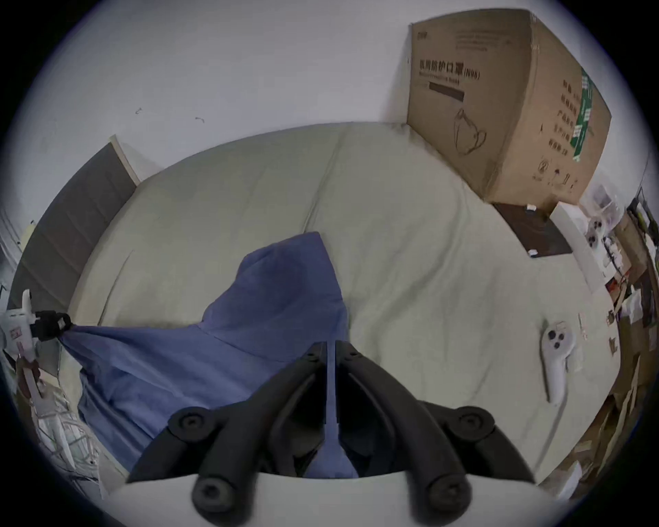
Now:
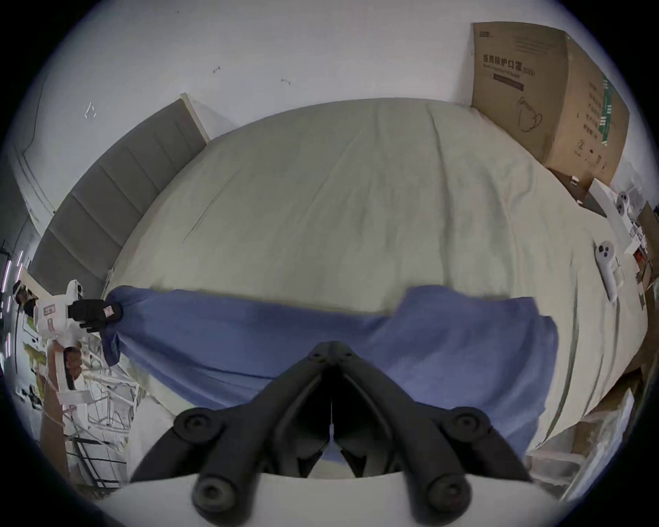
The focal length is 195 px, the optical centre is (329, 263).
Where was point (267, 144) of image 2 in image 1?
[163, 211]
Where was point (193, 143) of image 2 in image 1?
[124, 190]
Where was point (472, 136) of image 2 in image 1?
[380, 176]
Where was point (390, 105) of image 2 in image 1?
[299, 139]
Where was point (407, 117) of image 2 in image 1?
[305, 157]
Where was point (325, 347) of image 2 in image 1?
on the gripper
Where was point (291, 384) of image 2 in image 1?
on the gripper
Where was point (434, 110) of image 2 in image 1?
[349, 139]
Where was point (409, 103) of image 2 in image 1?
[324, 132]
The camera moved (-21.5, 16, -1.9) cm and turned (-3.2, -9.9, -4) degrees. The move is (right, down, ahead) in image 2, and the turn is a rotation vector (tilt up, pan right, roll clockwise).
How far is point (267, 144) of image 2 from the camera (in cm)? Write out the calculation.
Same point in image 1: (163, 211)
Lens distortion: too large to triangulate
Estimated depth ≈ 52.3 cm
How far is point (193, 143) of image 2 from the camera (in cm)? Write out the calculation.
Same point in image 1: (124, 190)
Lens distortion: too large to triangulate
Estimated depth ≈ 79.1 cm
